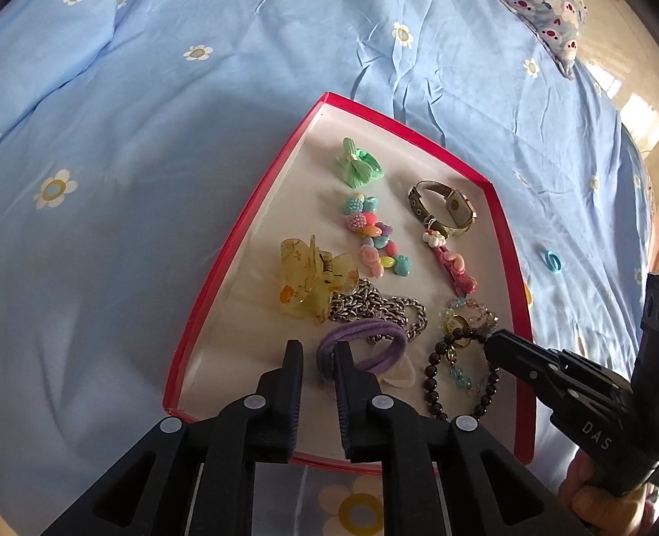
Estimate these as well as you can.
**what's the real distance the spot at (x=92, y=160) to the spot at (x=376, y=222)**
approximately 252 mm

**How far off is the spot at (x=199, y=100) from the spot at (x=220, y=212)?**
approximately 177 mm

**Checking: how far is the spot at (x=149, y=122) from my camera right now?**
approximately 204 mm

**Is the spot at (x=376, y=222) more distant from the camera than 400 mm?**
no

**How much distance separates the camera from the spot at (x=92, y=160)?**
approximately 164 mm

**The spot at (x=241, y=81) closer than the spot at (x=199, y=100)?**
no

**What is the distance between the camera and the spot at (x=220, y=212)?**
approximately 172 mm

**the depth at the spot at (x=394, y=145)?**
approximately 261 mm

